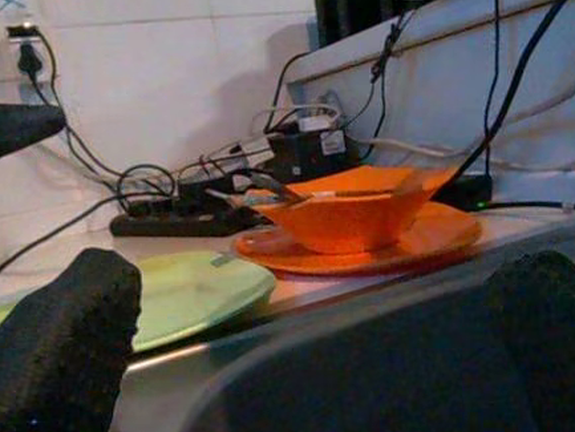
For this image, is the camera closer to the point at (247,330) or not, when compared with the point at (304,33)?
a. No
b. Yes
b
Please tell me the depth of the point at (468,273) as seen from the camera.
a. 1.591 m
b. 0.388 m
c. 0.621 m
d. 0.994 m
b
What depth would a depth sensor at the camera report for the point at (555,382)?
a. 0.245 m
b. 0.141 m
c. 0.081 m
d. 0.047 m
c
